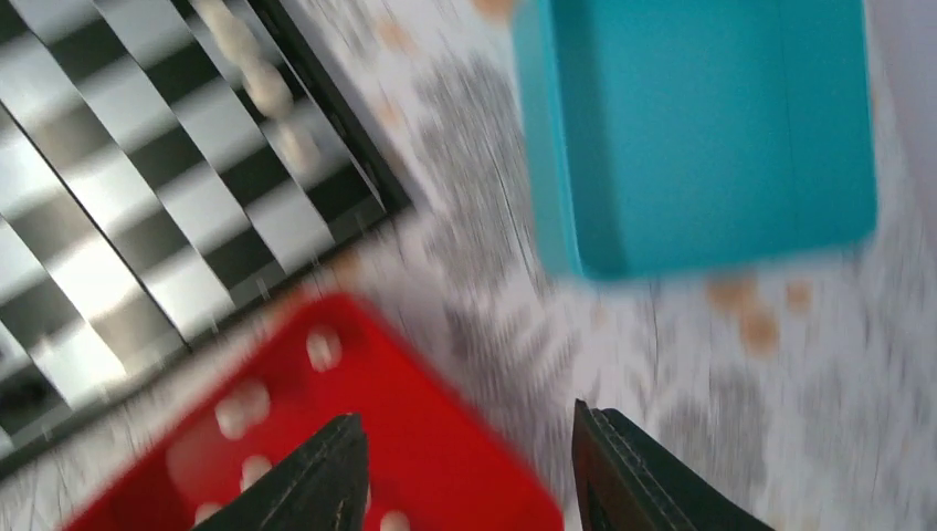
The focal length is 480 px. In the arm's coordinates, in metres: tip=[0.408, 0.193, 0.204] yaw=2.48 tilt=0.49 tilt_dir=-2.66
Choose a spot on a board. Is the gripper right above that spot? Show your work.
Board: pixel (167, 224)
Where the gripper would land: (416, 326)
Offset right in the picture ≈ -0.130 m
Offset up in the picture ≈ 0.058 m
Picture right, in the arm's axes = (cos(yaw), sin(yaw)) = (cos(2.48), sin(2.48)) = (-0.789, 0.614)
Picture up, in the arm's axes = (-sin(yaw), cos(yaw)) = (-0.614, -0.789)
Move = offset right × picture right + offset up × picture up = -0.130 × (-0.789, 0.614) + 0.058 × (-0.614, -0.789) = (0.067, -0.126) m
Goal = tip + move = (0.408, 0.193) + (0.067, -0.126) = (0.475, 0.067) m
Length of the move = √(0.067² + (-0.126)²) = 0.143 m
Lined up (within 0.02 m)? 0.143 ≥ 0.02, so no
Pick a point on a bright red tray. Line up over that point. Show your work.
Bright red tray: pixel (450, 478)
Where the gripper would land: (416, 326)
Offset right in the picture ≈ 0.020 m
Offset up in the picture ≈ -0.094 m
Picture right, in the arm's axes = (cos(yaw), sin(yaw)) = (cos(2.48), sin(2.48)) = (-0.789, 0.614)
Picture up, in the arm's axes = (-sin(yaw), cos(yaw)) = (-0.614, -0.789)
Move = offset right × picture right + offset up × picture up = 0.020 × (-0.789, 0.614) + (-0.094) × (-0.614, -0.789) = (0.042, 0.086) m
Goal = tip + move = (0.408, 0.193) + (0.042, 0.086) = (0.450, 0.279) m
Length of the move = √(0.042² + 0.086²) = 0.096 m
Already lined up (within 0.02 m)? 0.096 ≥ 0.02, so no
